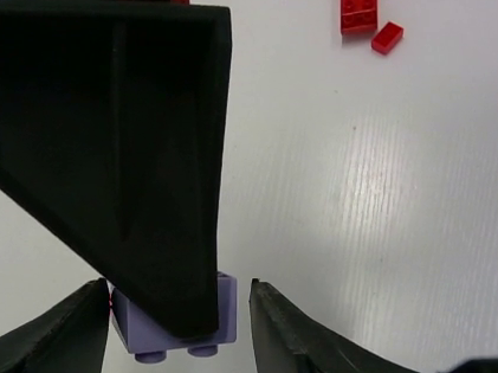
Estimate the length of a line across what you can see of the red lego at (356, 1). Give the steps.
Real size ≈ 3.0 cm
Edges: (341, 1), (376, 1)
Size in pixels = 376 - 341 = 35 px
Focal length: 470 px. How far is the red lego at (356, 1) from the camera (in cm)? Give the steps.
Distance = focal length · real size / size in pixels = 470 · 3.0 / 35 = 40.3 cm
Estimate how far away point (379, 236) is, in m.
0.368
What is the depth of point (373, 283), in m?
0.360
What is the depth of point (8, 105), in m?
0.097
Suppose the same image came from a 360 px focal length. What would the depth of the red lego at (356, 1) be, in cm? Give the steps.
Distance = focal length · real size / size in pixels = 360 · 3.0 / 35 = 30.9 cm
